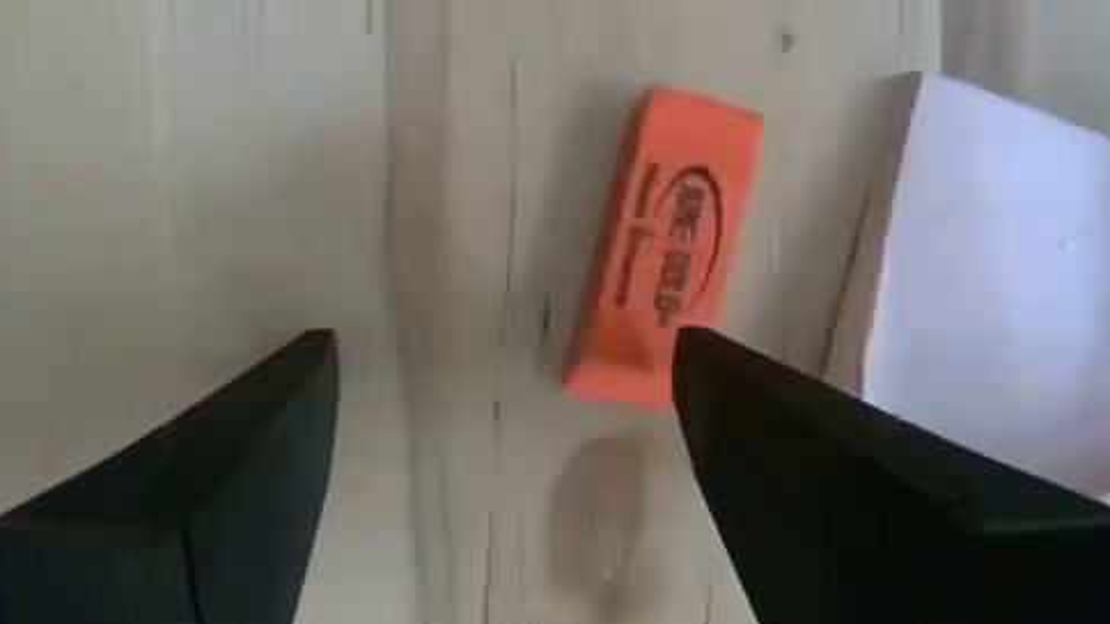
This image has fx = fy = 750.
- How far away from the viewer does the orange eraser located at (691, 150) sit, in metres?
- The orange eraser located at (691, 150) sits about 0.106 m away.
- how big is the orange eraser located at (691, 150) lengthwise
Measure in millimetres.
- close to 45 mm
